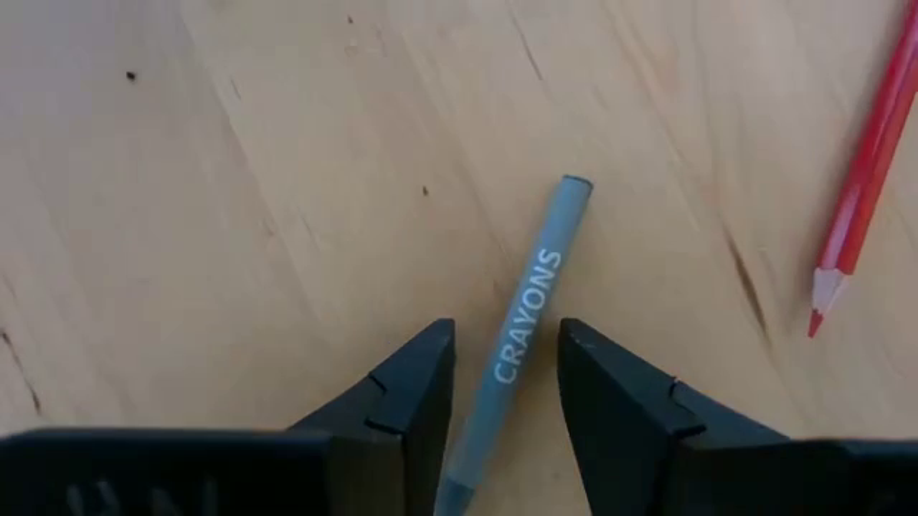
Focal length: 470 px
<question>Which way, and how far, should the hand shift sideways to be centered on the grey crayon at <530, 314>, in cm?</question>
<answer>Right by 0.4 cm.</answer>
